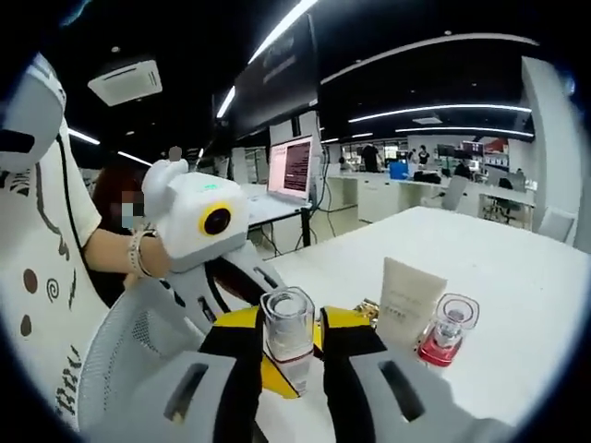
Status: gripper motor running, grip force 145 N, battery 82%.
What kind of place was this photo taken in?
An open-plan office
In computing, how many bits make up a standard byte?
A standard byte is made up of eight bits.
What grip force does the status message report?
145 N
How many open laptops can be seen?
One
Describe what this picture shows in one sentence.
A gripper with black and yellow jaws holds a small clear bottle over a white table in an open-plan office, with a person in a light patterned top seated to the left.
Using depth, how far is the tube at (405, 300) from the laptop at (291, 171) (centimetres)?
65
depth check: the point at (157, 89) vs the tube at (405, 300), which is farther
point at (157, 89)
